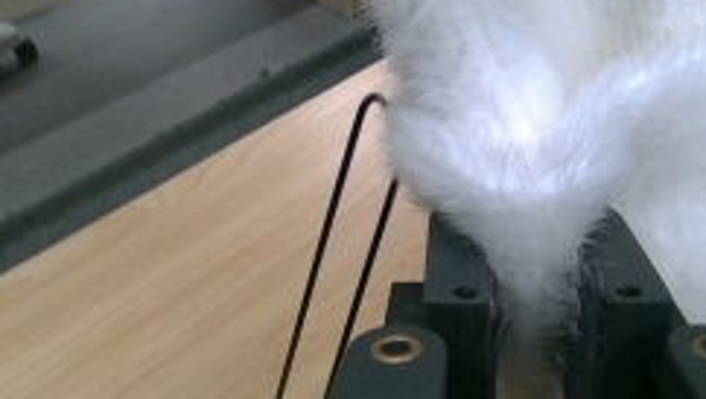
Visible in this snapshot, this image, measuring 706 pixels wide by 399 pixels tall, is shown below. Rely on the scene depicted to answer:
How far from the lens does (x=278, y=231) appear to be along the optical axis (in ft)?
1.459

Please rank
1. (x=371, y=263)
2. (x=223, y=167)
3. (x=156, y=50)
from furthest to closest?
1. (x=156, y=50)
2. (x=223, y=167)
3. (x=371, y=263)

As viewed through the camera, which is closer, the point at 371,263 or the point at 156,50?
the point at 371,263

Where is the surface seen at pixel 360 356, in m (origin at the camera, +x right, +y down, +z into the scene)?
(0.001, 0.017, 0.070)

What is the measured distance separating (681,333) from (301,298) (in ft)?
1.135

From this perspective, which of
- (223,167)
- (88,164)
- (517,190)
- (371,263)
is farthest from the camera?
(88,164)

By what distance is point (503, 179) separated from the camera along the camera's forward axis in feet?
0.294

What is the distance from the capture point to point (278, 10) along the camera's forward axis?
1.833m

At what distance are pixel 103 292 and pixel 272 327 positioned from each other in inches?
4.53

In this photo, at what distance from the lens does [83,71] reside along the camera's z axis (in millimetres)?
1710

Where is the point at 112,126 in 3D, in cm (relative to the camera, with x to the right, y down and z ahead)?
(-53.3, -16.4, 153.9)

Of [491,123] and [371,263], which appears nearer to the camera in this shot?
[491,123]

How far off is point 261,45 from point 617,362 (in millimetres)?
1721

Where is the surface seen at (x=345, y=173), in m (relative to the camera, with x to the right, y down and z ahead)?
(-0.003, -0.019, 0.470)

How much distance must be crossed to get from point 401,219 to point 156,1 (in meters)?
1.708

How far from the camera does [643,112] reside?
0.097 meters

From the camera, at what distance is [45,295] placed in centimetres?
43.2

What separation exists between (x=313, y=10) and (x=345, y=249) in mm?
1504

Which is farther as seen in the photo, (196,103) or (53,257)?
(196,103)

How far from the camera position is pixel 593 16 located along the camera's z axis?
10.0 cm

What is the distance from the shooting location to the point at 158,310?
0.412 meters

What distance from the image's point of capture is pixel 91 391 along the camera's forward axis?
37.7 centimetres

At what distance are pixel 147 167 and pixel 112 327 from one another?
1069 mm
